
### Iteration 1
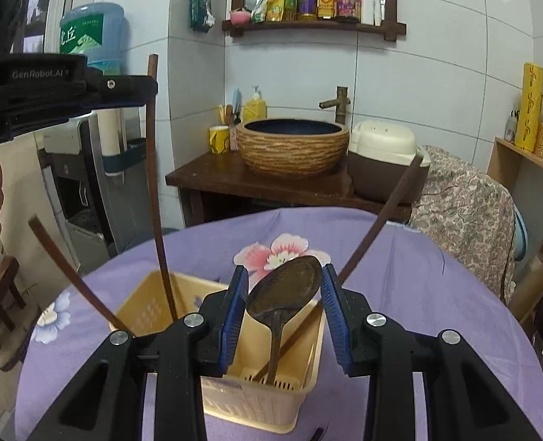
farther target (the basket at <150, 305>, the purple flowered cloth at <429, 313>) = the purple flowered cloth
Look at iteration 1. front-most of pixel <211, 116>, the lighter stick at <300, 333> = the lighter stick at <300, 333>

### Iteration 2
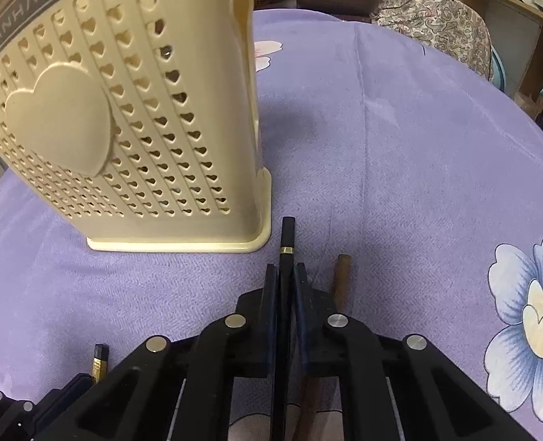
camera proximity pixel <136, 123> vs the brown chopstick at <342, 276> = pixel <136, 123>

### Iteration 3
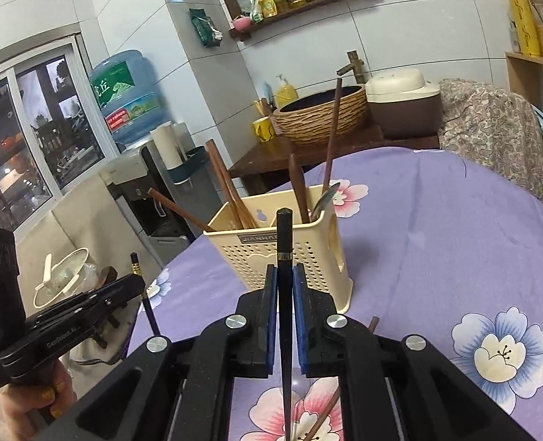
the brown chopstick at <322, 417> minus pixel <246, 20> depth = -0.704 metres
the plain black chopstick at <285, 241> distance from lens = 0.119 metres
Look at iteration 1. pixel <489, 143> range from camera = 0.797 metres
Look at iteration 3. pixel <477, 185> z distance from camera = 0.366 metres
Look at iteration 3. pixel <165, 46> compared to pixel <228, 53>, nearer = pixel <165, 46>
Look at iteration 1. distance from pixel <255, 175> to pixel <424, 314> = 0.642 metres
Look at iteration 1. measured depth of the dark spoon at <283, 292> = 0.113 metres
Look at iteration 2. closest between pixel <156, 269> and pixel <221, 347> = pixel <221, 347>
